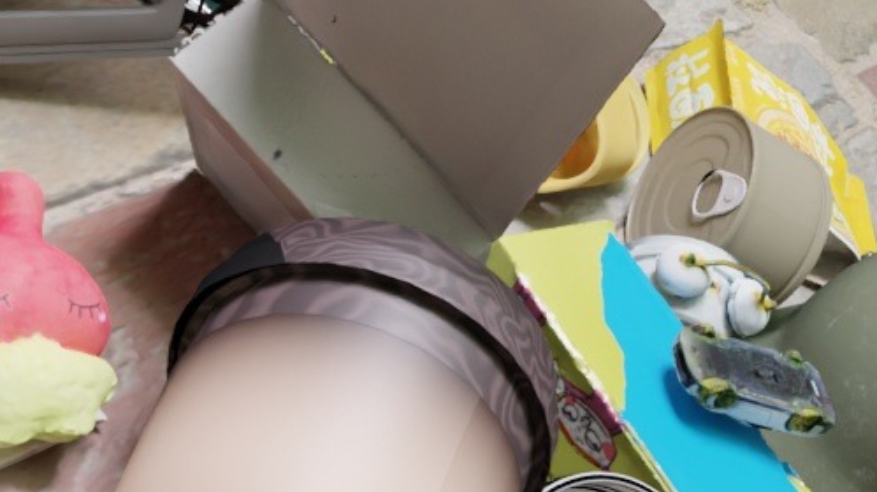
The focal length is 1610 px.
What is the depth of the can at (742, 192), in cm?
108.1
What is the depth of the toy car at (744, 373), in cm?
88.9
